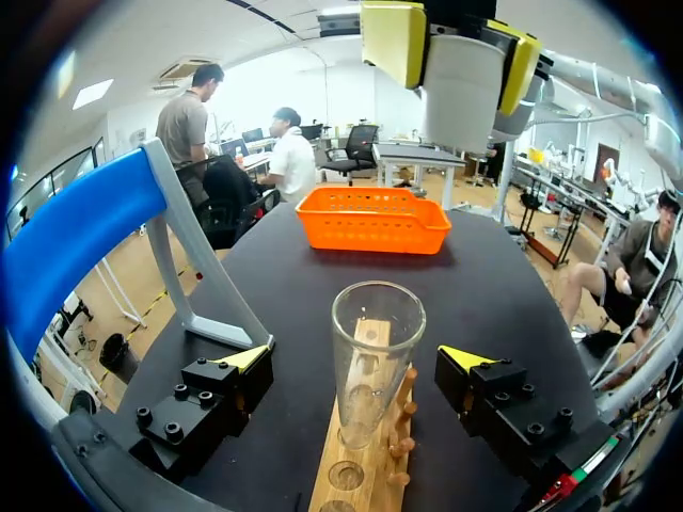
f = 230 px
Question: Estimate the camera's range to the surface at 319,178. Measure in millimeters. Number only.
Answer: 3464

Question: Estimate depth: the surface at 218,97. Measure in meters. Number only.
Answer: 3.673

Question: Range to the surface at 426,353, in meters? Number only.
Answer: 0.260

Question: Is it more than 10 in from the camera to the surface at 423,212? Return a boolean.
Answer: true

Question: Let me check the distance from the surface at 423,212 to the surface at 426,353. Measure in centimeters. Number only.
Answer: 35.1

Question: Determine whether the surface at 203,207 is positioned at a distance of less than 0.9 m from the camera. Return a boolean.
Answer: false

